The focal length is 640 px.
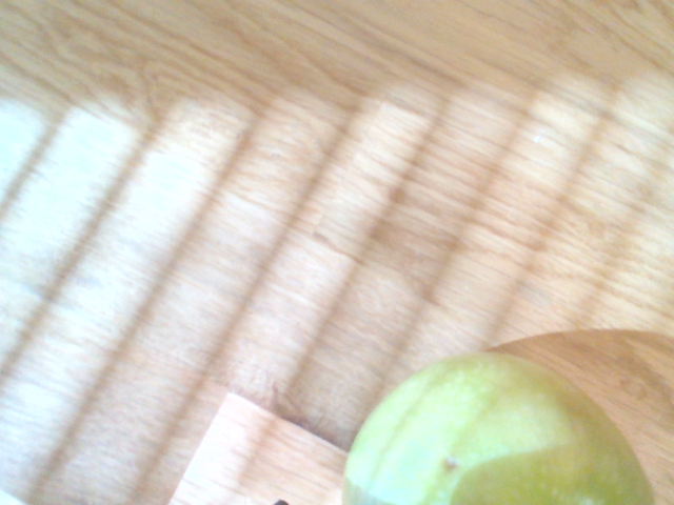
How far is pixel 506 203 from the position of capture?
191 mm

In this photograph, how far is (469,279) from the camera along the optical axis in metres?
0.188

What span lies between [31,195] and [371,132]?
96 mm

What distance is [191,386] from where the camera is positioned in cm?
17.6

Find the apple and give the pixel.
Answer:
(495, 437)

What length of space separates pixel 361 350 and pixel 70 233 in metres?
0.087

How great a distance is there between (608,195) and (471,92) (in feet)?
0.171

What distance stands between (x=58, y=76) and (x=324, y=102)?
0.074 m

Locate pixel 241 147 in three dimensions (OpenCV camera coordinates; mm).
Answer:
(-28, -28, 183)

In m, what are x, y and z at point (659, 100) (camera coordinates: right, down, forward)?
(0.100, -0.045, 0.200)

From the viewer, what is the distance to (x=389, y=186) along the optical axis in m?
0.187

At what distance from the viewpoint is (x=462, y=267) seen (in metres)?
0.188

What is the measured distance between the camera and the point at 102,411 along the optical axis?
17.4 cm

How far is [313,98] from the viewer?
0.186 metres

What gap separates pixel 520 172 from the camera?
0.632 ft
